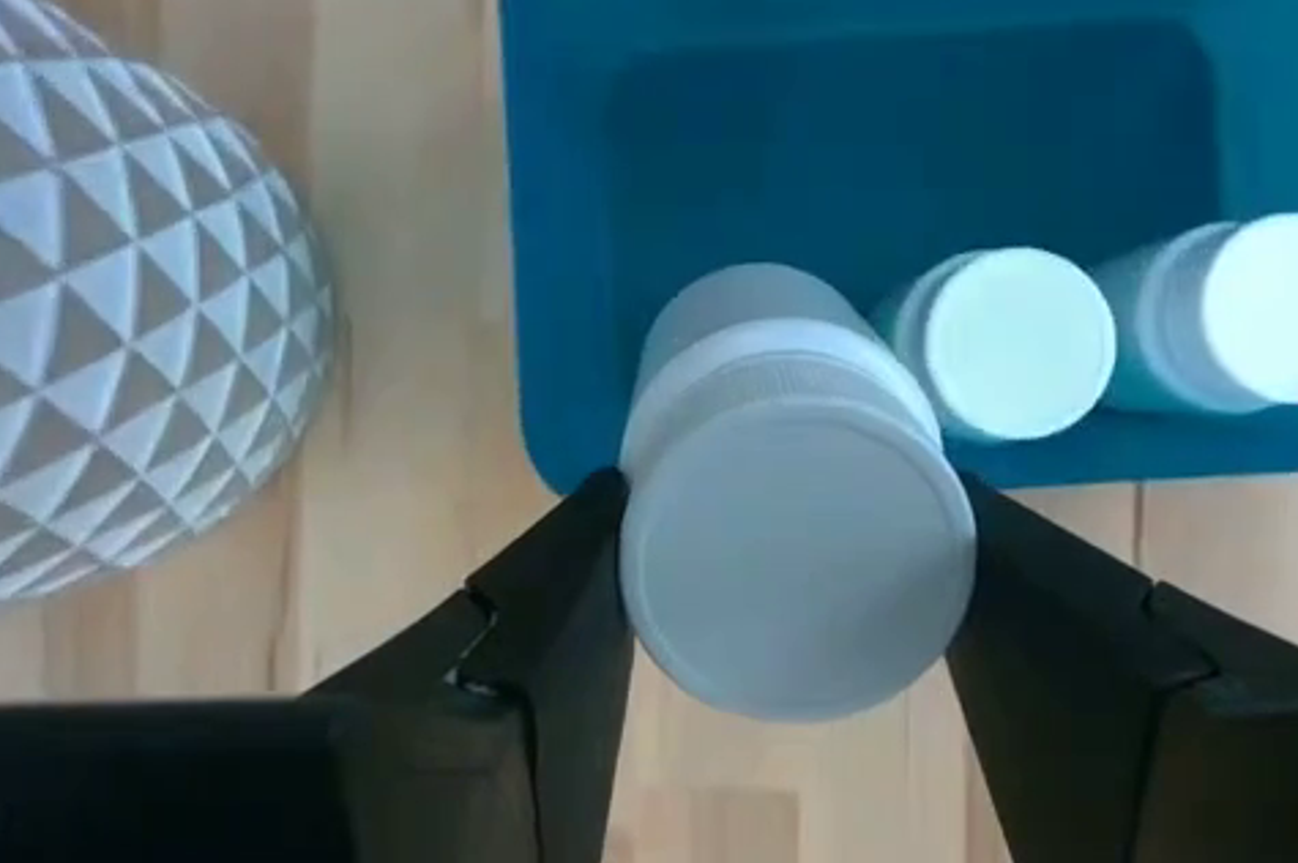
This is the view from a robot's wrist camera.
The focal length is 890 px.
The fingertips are 13 centimetres off the work surface.
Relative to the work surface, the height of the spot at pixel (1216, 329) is 7 centimetres.
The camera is 24 centimetres above the work surface.
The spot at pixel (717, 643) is 15 centimetres above the work surface.
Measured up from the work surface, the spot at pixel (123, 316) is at 9 centimetres.
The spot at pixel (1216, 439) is 5 centimetres above the work surface.
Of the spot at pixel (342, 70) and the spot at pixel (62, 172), the spot at pixel (62, 172) is higher.
